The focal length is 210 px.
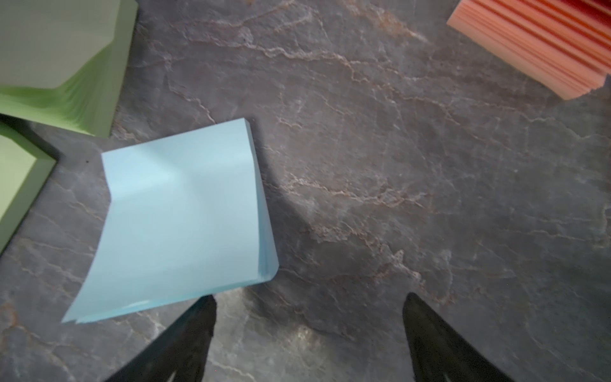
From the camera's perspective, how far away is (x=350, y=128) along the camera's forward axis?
0.394 ft

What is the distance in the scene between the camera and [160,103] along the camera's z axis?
0.124 metres

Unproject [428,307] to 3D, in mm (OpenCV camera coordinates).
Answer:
(47, 44, 83)

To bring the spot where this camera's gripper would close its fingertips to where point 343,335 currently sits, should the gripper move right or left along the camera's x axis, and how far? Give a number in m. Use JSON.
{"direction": "right", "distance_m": 0.019}

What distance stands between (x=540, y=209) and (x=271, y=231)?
0.146 m

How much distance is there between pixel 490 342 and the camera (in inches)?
4.46

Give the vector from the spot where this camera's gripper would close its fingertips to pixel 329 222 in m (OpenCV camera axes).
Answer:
(0.012, -0.032, 0.023)

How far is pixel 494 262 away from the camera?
0.115 meters

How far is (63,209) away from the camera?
0.404 ft

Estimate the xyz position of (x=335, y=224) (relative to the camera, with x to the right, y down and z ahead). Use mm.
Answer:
(16, 20, 118)

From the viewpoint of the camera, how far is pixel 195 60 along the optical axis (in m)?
0.125

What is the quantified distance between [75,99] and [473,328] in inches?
9.04

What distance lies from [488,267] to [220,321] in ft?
0.485

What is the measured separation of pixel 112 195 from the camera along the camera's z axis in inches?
4.76

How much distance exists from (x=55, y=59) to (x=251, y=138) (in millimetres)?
97

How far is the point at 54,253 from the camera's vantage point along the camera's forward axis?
12.2 cm

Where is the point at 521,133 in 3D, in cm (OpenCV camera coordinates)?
(11.8, -2.7, 11.7)

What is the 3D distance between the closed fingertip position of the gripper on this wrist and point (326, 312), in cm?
2.7

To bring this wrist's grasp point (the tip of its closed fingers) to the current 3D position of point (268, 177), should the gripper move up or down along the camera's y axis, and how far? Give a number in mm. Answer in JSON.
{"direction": "up", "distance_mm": 55}

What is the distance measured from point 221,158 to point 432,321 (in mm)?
116

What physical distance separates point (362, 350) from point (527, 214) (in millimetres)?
112

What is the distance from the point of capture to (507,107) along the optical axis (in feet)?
0.388
